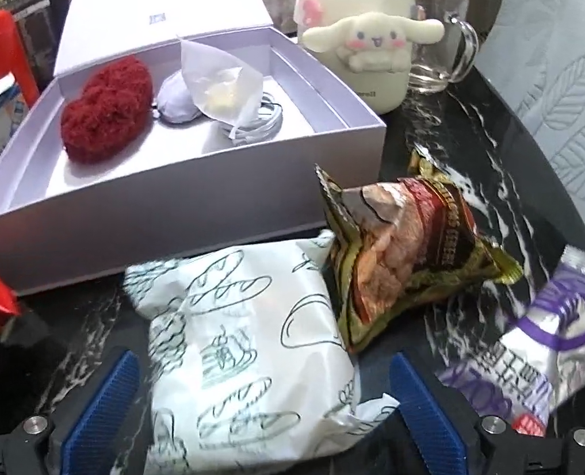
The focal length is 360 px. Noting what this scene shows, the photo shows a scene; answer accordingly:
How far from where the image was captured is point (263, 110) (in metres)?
0.268

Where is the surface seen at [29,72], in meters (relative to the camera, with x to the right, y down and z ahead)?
(-0.296, -0.195, 0.291)

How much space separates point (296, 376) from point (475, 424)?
52 millimetres

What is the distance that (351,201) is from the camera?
0.139m

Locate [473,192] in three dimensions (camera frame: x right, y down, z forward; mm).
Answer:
(124, -31, 218)

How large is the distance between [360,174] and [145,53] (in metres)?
0.246

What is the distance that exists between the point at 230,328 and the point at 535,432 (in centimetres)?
11.5

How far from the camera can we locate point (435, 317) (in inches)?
6.13

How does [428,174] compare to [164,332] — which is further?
[428,174]

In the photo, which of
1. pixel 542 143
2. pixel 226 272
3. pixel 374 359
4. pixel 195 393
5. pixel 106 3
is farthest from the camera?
pixel 542 143

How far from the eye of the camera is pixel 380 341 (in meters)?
0.148

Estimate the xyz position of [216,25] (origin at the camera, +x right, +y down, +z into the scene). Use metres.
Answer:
(-0.070, -0.207, 0.295)

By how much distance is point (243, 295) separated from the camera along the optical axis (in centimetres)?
11.8

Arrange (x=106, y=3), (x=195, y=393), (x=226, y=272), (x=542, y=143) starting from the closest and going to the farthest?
(x=195, y=393) < (x=226, y=272) < (x=106, y=3) < (x=542, y=143)

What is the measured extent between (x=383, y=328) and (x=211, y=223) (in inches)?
3.77

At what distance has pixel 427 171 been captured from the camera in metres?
0.155

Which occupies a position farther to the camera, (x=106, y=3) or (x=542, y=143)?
(x=542, y=143)

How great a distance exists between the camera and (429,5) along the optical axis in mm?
242

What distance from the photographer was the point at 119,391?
9.1cm

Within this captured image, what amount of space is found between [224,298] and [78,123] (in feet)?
0.619

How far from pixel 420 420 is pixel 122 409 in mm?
88

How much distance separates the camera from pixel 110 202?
0.145 meters

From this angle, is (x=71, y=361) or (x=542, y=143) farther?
(x=542, y=143)
